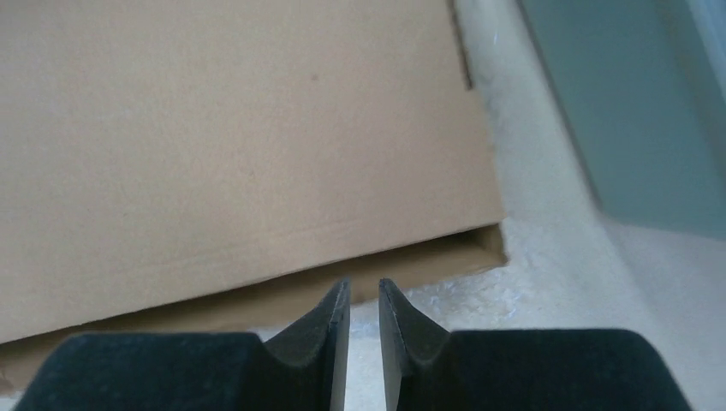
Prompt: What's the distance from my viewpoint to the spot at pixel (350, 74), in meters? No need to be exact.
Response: Close to 0.16 meters.

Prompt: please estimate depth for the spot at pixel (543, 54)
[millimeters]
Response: 226 millimeters or so.

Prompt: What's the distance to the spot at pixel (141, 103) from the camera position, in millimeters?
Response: It's about 149 millimeters away.

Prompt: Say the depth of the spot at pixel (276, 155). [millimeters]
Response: Its depth is about 155 millimeters.

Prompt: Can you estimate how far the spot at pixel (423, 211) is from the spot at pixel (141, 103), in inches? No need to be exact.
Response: Just about 5 inches.

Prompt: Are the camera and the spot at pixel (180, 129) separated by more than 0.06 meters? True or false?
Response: True.

